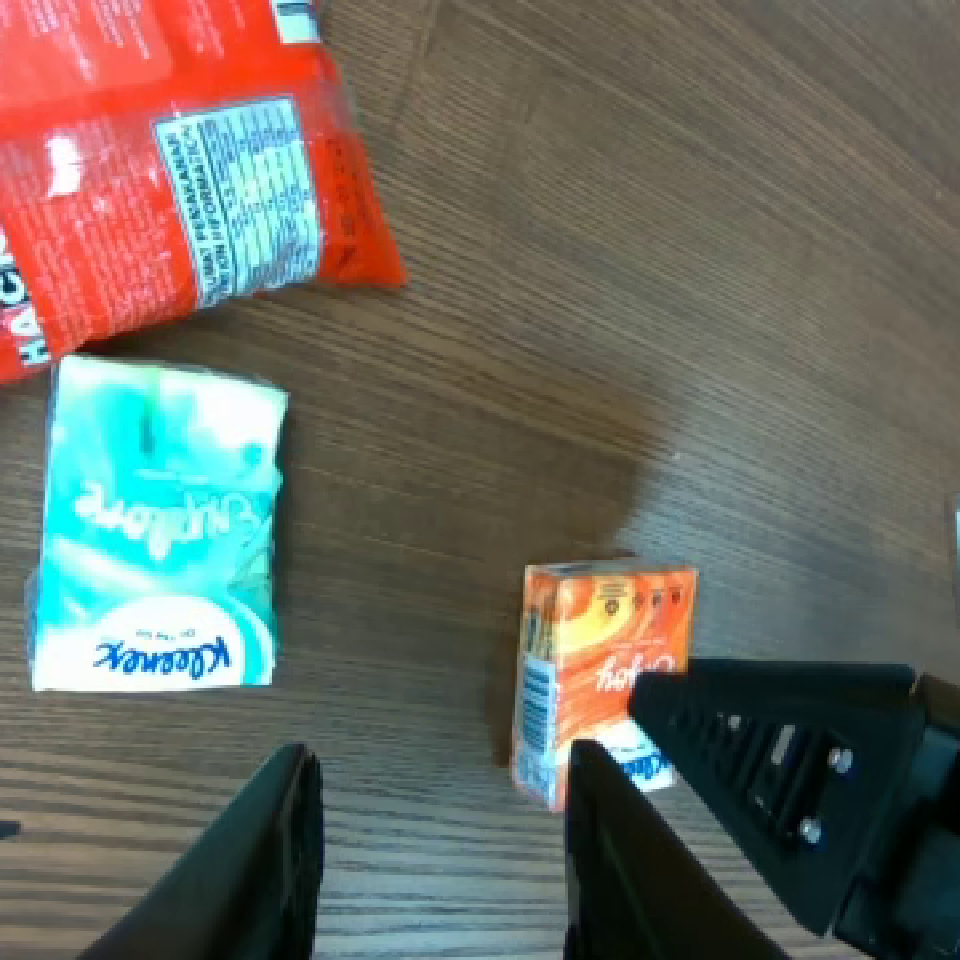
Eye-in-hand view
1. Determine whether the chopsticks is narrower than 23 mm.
I can't see the chopsticks here.
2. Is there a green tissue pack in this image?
yes
